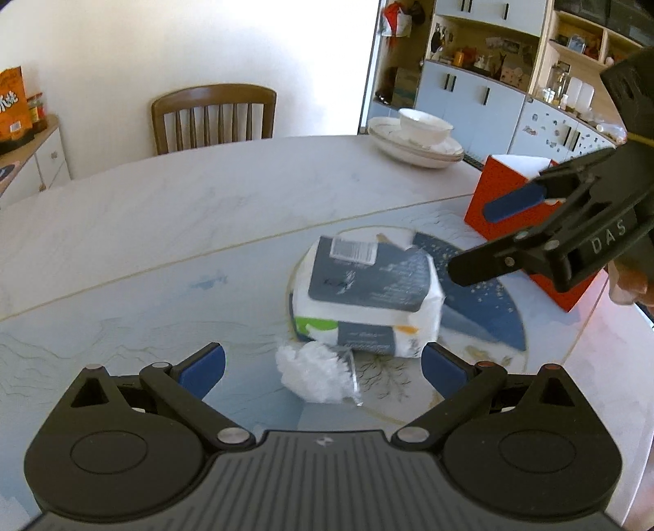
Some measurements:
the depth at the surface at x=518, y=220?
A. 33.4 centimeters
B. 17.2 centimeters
A
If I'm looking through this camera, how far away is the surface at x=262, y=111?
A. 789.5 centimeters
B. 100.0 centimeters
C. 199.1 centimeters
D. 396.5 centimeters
B
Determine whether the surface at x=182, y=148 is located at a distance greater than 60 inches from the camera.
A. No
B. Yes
A
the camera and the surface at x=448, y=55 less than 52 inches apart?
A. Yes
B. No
B
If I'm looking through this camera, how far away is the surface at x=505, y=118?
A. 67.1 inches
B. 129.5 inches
A
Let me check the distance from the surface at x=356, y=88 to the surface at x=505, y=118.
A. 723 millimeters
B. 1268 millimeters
B
